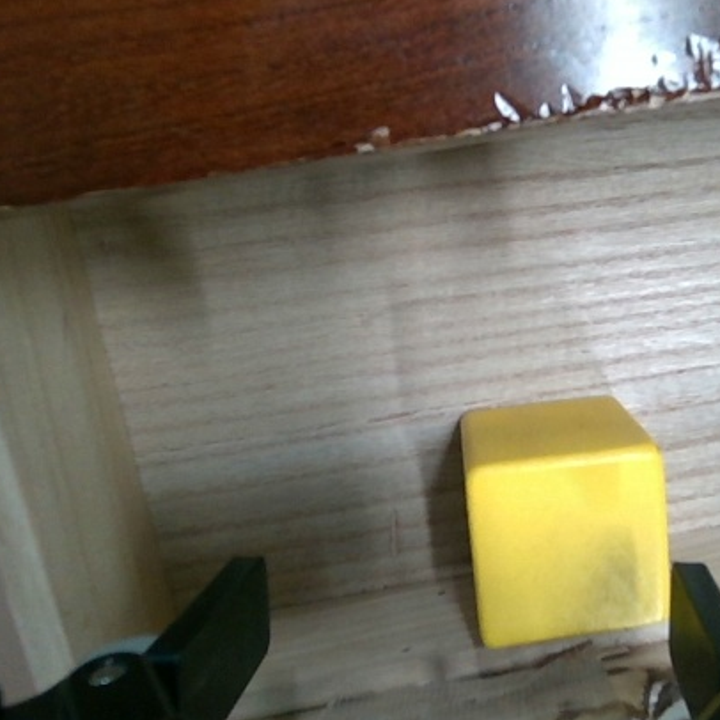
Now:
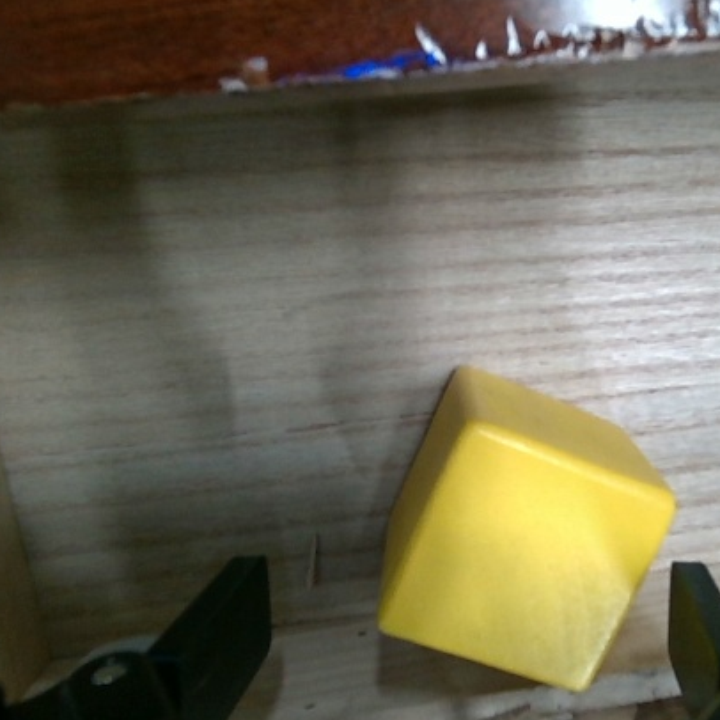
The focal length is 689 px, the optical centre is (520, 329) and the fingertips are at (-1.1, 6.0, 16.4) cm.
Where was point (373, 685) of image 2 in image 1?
[456, 631]
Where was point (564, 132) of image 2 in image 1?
[594, 152]
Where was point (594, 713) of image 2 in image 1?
[647, 646]
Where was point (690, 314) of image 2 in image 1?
[710, 303]
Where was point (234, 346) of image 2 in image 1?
[322, 351]
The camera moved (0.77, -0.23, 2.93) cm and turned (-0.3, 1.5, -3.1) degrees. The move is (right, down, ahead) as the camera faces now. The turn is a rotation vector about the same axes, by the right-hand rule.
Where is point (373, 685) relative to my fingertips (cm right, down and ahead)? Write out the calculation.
Match in image 1: (456, 631)
Lens distortion: small
Corrected for the turn = (456, 631) rotated by (0.3, -1.5, 3.1) degrees = (422, 623)
Shift in y = 623 - 685 = -62 px
Pixels from centre = 623 - 329 = 294 px
Depth = (focal length * move down - pixels from centre * move ahead) / shift = (689 * (-0.23) - 294 * 2.93) / (-62) = (-158.47 - 861.42) / (-62) = -1019.89 / (-62) = 16.4 cm
Right of the camera = (x - centre x) * depth / focal length = (373 - 520) * 16.4 / 689 = -3.5 cm
Down from the camera = (y - centre y) * depth / focal length = (685 - 329) * 16.4 / 689 = 8.5 cm
From the fingertips = (right, down, depth) - fingertips = (-3.5, 8.5, 16.4) - (-1.1, 6.0, 16.4) = (-2.4, 2.5, 0.0) cm
Is that point where the fingertips would close? no
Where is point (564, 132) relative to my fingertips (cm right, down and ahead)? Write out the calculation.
Match in image 1: (594, 152)
Lens distortion: small
Corrected for the turn = (594, 152) rotated by (0.3, -1.5, 3.1) degrees = (585, 152)
Shift in x = 585 - 564 = 21 px
Pixels from centre = 585 - 520 = 65 px
Depth = (focal length * move right - pixels from centre * move ahead) / shift = (689 * 0.77 - 65 * 2.93) / 21 = (530.53 - 190.45) / 21 = 340.08 / 21 = 16.2 cm
Right of the camera = (x - centre x) * depth / focal length = (564 - 520) * 16.2 / 689 = 1.0 cm
Down from the camera = (y - centre y) * depth / focal length = (132 - 329) * 16.2 / 689 = -4.6 cm
From the fingertips = (right, down, depth) - fingertips = (1.0, -4.6, 16.2) - (-1.1, 6.0, 16.4) = (2.1, -10.6, -0.2) cm
Is that point where the fingertips would close? no
